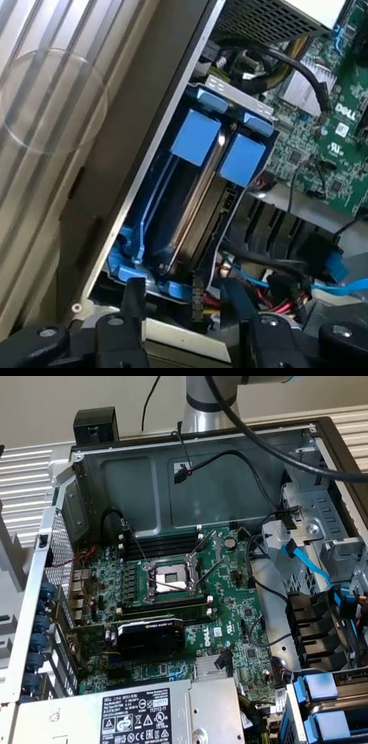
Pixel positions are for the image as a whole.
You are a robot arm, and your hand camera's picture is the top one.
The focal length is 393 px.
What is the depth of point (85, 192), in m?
0.288
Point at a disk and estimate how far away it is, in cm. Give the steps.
Position in the image: (53, 102)
Opposite edges: (47, 154), (57, 49)
Size in pixels = √((57 − 47)² + (154 − 49)²) = 105 px
Real size ≈ 9.4 cm
Distance = focal length × real size / size in pixels = 393 × 9.4 / 105 = 35.2 cm
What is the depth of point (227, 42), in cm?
29.2
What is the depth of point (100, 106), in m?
0.359
